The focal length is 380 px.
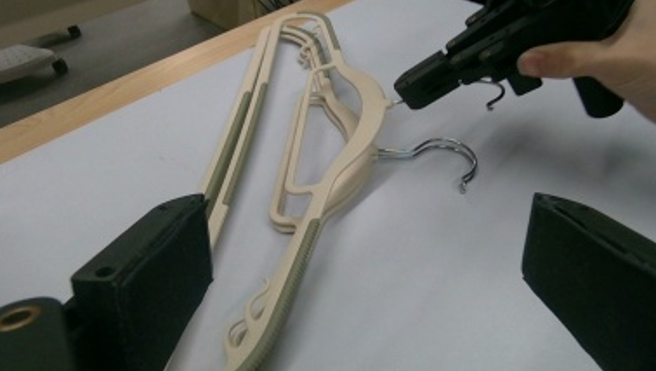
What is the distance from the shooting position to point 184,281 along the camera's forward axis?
83 mm

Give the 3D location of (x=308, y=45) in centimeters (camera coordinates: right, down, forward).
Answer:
(-2.2, -15.5, 41.9)

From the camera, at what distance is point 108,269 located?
0.213 feet

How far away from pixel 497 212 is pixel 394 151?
92 millimetres

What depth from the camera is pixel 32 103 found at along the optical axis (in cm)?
145.5

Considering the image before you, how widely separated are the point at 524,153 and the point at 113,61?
181.3cm

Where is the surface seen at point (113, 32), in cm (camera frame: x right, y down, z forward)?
(-105.3, -75.5, 184.8)

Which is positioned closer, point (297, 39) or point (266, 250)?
point (266, 250)

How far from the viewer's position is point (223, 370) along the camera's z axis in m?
0.20

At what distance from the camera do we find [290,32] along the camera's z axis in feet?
1.44

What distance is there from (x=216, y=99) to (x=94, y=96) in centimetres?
16.1

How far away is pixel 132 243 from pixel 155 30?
6.863 ft

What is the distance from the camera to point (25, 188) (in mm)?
302

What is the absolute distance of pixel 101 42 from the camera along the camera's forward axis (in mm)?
1778

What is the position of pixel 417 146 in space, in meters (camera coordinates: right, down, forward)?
(0.075, -0.033, 0.316)

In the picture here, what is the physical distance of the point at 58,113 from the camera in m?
0.40

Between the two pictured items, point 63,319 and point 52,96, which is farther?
point 52,96

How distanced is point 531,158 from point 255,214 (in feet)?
0.73

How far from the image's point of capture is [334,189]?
10.97 inches

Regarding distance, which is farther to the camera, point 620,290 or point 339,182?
point 339,182

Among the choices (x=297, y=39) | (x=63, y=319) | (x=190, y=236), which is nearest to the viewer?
(x=63, y=319)

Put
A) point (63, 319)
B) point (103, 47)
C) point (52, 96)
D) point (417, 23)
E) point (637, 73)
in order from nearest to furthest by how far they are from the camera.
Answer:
point (63, 319) < point (637, 73) < point (417, 23) < point (52, 96) < point (103, 47)

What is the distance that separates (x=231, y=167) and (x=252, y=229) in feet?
0.22
